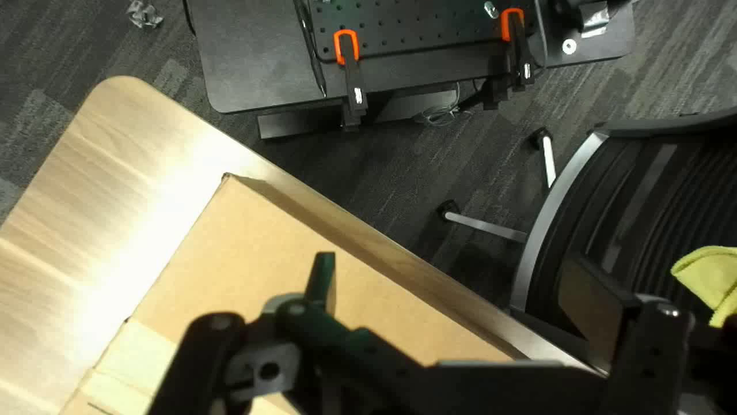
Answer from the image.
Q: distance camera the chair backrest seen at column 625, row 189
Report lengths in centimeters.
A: 80 centimeters.
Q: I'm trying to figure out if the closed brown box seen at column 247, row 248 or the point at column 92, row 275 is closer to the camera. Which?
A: The closed brown box seen at column 247, row 248.
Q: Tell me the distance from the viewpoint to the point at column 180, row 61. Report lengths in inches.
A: 52 inches.
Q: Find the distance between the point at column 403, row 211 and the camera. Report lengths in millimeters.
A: 1399 millimeters.
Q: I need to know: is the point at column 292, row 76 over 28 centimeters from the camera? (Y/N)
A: Y.
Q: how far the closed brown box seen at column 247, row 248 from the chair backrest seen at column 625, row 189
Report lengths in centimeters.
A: 74 centimeters.
